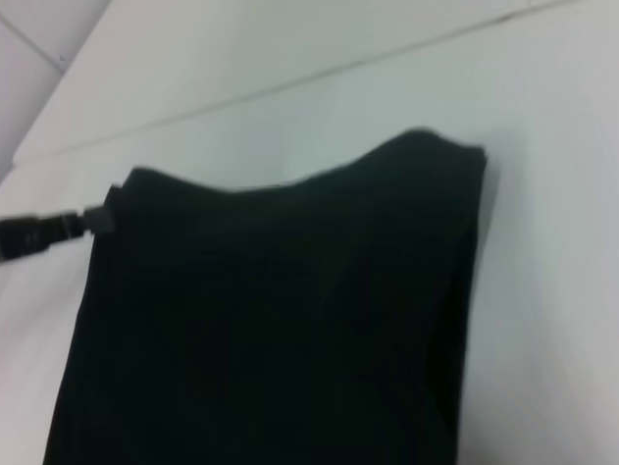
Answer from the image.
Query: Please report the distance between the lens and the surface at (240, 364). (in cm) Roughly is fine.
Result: 32 centimeters
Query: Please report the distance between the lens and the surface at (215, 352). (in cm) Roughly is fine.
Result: 33 centimeters
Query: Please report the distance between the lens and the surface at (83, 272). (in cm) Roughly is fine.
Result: 52 centimeters
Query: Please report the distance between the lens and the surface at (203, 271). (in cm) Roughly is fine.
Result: 37 centimeters
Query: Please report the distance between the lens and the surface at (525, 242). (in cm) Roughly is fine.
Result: 28 centimeters
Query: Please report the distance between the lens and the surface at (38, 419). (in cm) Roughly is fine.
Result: 44 centimeters
